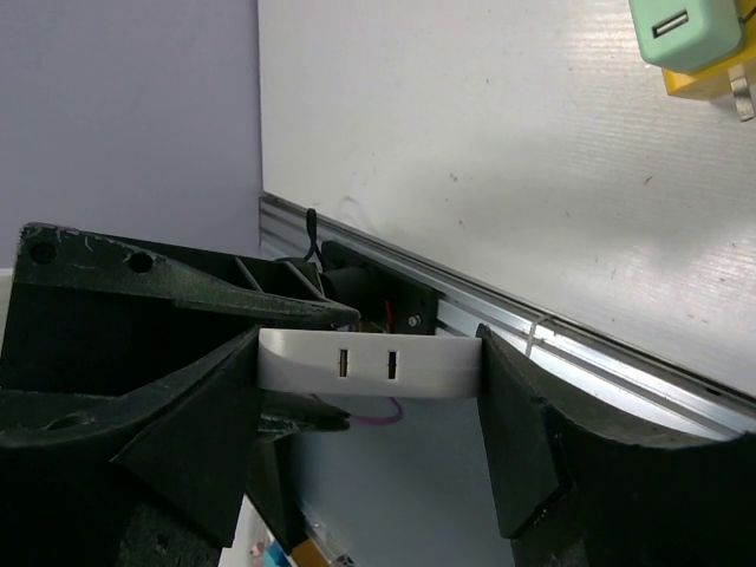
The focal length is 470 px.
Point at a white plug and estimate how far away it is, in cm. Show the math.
Pixel: (298, 360)
Edges: (257, 359), (479, 369)
Apparent span = √((479 − 257)² + (369 − 359)²) = 222 px
Real span ≈ 6.2 cm
Distance = focal length × real span ÷ apparent span = 470 × 6.2 ÷ 222 = 13.1 cm
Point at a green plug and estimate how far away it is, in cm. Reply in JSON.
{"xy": [686, 36], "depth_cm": 17.4}
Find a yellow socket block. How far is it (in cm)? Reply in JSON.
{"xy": [710, 83], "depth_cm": 21.9}
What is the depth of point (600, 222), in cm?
31.8
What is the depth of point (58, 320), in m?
0.17
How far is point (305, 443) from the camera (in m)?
0.77
